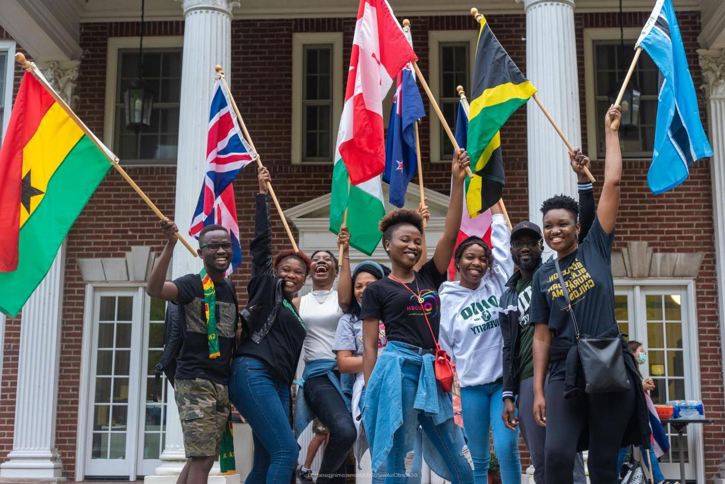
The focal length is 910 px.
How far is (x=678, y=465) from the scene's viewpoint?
11.6 m

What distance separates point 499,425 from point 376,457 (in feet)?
4.22

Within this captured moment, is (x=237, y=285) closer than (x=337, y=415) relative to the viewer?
No

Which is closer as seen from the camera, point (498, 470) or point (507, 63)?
point (507, 63)

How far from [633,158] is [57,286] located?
314 inches

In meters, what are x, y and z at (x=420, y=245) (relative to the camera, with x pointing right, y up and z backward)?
(0.35, -0.02, -5.44)

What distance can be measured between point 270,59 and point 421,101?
5.52 m

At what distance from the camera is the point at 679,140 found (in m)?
6.38

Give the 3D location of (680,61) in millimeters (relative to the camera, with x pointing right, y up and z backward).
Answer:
(2335, 1330, -6652)

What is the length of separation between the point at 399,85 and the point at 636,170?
556 centimetres

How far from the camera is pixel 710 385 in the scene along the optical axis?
11.7m

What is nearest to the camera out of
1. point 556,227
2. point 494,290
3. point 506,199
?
point 556,227

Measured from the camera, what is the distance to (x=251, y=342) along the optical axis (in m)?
5.99

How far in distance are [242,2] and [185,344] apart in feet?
25.9

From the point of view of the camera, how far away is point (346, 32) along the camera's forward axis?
12664 millimetres

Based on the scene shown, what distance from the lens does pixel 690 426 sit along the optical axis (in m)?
11.6

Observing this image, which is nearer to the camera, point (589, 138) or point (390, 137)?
point (390, 137)

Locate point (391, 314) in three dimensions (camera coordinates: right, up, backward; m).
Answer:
(0.17, -0.42, -5.28)

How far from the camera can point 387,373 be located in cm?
513

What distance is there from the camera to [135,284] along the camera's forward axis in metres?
12.3

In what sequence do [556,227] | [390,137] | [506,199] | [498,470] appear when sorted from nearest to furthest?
[556,227]
[390,137]
[498,470]
[506,199]

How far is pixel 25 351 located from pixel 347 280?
6929 millimetres

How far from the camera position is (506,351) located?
5.70 m
